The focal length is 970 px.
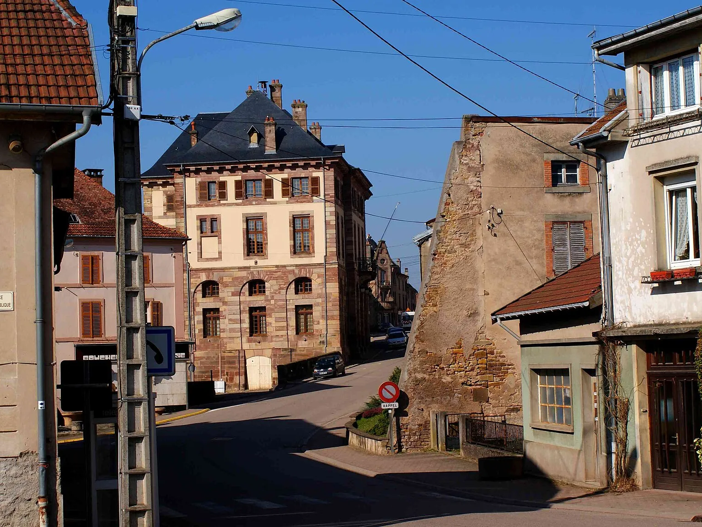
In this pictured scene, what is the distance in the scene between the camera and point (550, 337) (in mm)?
20748

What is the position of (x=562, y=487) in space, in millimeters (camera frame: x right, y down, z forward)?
(4237, 4485, 19451)

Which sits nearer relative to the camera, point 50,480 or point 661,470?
point 50,480

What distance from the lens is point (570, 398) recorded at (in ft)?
65.9

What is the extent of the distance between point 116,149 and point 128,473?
3.77 metres

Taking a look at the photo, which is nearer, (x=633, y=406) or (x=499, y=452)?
(x=633, y=406)

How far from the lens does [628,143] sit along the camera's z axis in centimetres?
1802

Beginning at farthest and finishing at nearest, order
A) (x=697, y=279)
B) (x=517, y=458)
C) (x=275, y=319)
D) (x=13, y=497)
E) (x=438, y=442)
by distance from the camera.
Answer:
(x=275, y=319) > (x=438, y=442) > (x=517, y=458) > (x=697, y=279) > (x=13, y=497)

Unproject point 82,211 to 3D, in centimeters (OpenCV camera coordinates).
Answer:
(-1379, -265, 4974)

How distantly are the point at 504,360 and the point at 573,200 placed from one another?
17.8 ft

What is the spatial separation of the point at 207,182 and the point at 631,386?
51608 millimetres

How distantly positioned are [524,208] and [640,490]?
1292 centimetres

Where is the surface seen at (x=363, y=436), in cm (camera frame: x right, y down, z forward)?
(37, 511, 2870)

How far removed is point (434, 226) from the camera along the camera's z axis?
2913 cm

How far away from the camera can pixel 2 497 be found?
11737mm

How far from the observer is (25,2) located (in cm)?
1342

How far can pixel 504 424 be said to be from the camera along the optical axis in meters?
24.7

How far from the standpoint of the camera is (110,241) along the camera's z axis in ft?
164

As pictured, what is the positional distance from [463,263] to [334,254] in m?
37.4

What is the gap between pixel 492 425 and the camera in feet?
82.8

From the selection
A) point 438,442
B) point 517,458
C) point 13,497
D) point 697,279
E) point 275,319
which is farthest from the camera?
point 275,319

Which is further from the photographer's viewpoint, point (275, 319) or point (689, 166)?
point (275, 319)

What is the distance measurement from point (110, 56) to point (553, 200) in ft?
65.7
